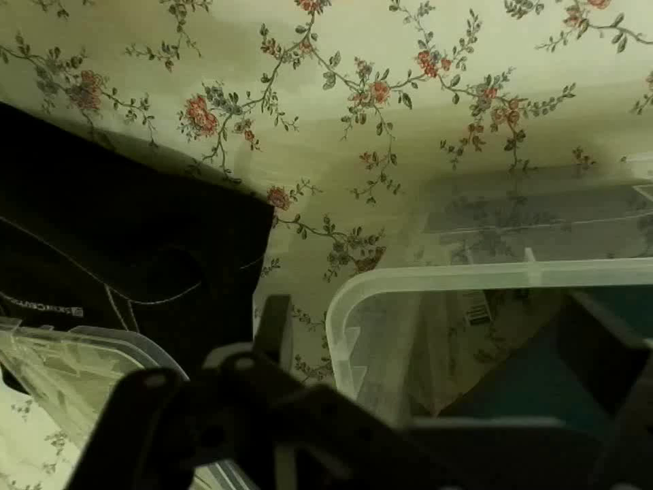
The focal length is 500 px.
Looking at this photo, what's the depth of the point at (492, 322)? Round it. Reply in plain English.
Looks like 53 cm.
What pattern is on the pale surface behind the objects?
Reddish flowers on leafy vines
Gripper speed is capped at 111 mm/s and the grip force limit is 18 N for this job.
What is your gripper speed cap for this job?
111 mm/s
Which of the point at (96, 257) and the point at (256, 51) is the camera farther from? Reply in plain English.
The point at (256, 51) is deeper.
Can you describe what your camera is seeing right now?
Dark gripper parts fill the foreground over a floral-patterned surface, with a black fabric item with pale stitching on the left, a clear plastic lid below it and an open clear plastic container on the right.
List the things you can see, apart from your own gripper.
Black fabric item, clear plastic container, clear plastic lid, floral-patterned surface
